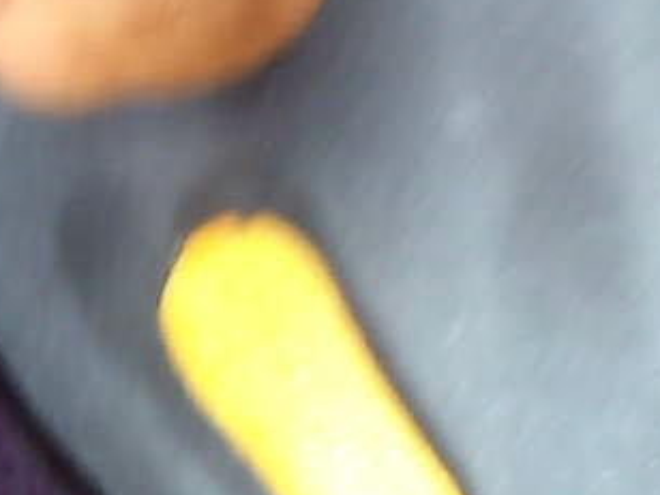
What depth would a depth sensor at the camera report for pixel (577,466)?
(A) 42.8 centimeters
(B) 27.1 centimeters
(B) 27.1 centimeters

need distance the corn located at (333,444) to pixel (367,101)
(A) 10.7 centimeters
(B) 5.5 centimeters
(A) 10.7 centimeters

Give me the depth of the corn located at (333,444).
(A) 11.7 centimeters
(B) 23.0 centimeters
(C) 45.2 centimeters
(B) 23.0 centimeters

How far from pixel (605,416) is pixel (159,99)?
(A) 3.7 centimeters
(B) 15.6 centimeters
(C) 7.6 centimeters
(B) 15.6 centimeters

